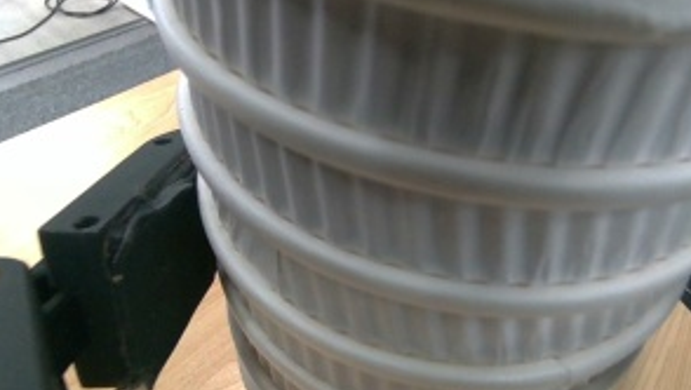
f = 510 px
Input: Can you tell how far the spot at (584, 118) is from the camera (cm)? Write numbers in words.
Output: Four centimetres
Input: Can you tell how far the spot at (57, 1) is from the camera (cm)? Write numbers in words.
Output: One hundred ninety-two centimetres
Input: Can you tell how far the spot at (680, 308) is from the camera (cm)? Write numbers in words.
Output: Thirty centimetres
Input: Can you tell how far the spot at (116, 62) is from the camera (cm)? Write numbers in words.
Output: One hundred sixty-four centimetres
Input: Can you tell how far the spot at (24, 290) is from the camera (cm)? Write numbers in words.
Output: Seven centimetres
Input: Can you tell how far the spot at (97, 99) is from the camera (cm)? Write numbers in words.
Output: One hundred fifty centimetres
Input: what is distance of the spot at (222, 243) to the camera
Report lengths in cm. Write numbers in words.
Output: Seven centimetres
